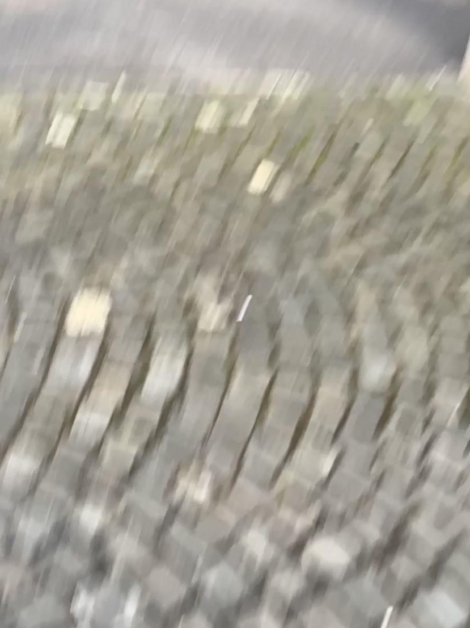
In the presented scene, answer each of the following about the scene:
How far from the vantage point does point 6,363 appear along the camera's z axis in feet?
6.30

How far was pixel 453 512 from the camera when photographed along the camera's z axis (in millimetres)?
1789

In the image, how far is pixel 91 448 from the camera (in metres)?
1.77

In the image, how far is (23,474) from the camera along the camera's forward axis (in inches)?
67.6

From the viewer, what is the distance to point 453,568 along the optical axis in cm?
170

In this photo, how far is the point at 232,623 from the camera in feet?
5.02

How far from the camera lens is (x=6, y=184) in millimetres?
2527

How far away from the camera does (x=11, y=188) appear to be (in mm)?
2523

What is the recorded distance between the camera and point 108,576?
61.7 inches
